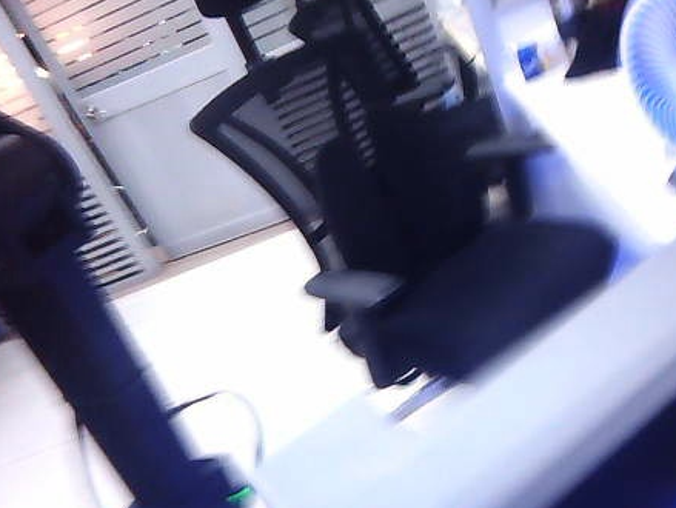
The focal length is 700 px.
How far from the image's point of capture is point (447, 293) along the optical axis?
1.232 meters

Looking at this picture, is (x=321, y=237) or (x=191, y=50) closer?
(x=321, y=237)

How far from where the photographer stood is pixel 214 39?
261.9cm

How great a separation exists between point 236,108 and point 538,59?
0.568 metres

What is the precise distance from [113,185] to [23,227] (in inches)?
100.66

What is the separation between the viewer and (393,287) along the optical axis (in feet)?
3.702

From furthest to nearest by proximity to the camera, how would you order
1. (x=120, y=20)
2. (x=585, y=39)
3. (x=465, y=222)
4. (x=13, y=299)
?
1. (x=120, y=20)
2. (x=465, y=222)
3. (x=585, y=39)
4. (x=13, y=299)

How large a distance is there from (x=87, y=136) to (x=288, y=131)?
5.401 feet

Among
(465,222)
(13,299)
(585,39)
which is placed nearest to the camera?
(13,299)

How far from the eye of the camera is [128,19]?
8.627 feet

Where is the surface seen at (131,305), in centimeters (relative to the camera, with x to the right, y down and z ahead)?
(-77.3, 19.6, 269.2)

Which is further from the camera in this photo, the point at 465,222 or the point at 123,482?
the point at 465,222

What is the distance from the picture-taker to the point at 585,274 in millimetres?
1125

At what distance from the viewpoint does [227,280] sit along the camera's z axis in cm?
252.1

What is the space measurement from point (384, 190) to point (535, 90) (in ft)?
1.019

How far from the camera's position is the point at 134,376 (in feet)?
1.438

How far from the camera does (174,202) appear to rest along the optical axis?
2.864 meters

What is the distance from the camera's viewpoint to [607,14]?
41.51 inches

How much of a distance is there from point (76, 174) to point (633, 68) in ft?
1.494

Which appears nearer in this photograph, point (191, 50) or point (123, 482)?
point (123, 482)

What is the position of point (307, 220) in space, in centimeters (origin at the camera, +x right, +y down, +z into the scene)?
(-5.5, -5.9, 126.7)

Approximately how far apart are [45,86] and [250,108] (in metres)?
1.660

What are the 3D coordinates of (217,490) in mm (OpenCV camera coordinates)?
(-82, 163, 483)
